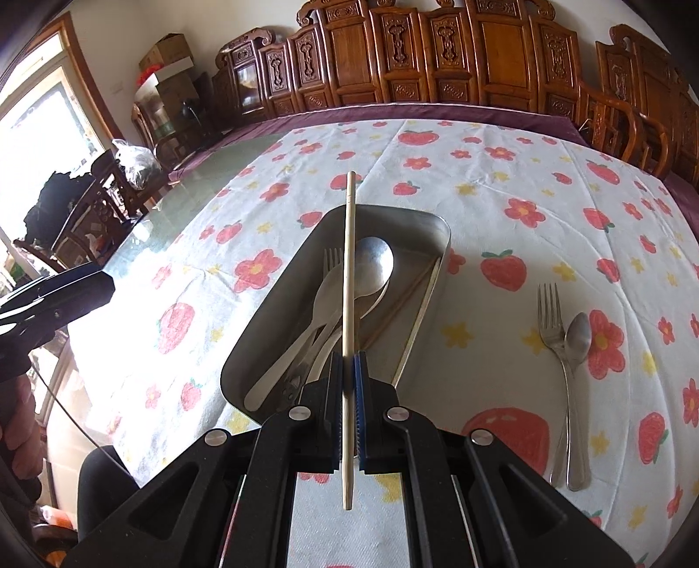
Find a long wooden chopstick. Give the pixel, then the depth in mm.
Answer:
(348,315), 135 mm

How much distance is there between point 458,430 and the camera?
0.165 m

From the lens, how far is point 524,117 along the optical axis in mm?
683

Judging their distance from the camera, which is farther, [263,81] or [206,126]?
[206,126]

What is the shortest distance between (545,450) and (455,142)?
48.0cm

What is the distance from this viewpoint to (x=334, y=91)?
1070 mm

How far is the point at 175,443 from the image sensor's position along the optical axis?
202mm

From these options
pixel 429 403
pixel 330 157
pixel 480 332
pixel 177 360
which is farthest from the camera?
pixel 330 157

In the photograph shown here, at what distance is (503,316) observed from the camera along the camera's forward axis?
20.6 cm

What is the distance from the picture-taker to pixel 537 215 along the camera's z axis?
0.860ft

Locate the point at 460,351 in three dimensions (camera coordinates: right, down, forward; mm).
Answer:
(90, 46, 200)

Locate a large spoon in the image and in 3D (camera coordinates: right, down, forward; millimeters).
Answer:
[371, 262], at (20, -27, 221)

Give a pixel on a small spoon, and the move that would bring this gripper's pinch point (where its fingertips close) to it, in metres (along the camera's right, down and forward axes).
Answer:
[577, 337], offset (0.193, -0.001, 0.035)

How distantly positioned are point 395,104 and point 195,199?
0.913 metres

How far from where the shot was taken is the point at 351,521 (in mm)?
141

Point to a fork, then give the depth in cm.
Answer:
[332, 262], 26.6 cm

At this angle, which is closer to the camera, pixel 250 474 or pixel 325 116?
pixel 250 474

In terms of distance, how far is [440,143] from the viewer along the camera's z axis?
1.354 feet

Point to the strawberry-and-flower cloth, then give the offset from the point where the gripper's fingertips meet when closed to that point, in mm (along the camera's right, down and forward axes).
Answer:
[503,184], offset (217, -192, 181)

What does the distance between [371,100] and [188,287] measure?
1196 millimetres

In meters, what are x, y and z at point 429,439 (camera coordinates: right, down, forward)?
(0.023, 0.041, 0.067)

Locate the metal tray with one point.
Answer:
[420,323]

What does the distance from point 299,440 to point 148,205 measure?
6.073 feet
